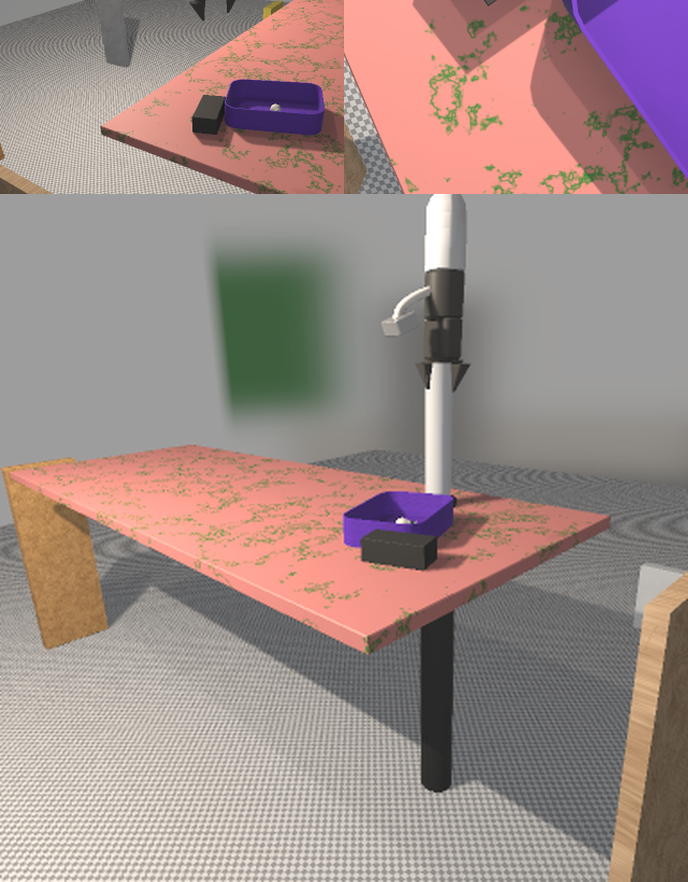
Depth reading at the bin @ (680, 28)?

About 40.8 cm.

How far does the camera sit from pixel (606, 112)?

About 43.1 cm.

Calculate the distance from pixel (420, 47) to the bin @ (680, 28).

About 19.1 cm.

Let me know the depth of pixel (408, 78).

About 41.1 cm.

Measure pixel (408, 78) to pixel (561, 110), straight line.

About 12.0 cm.

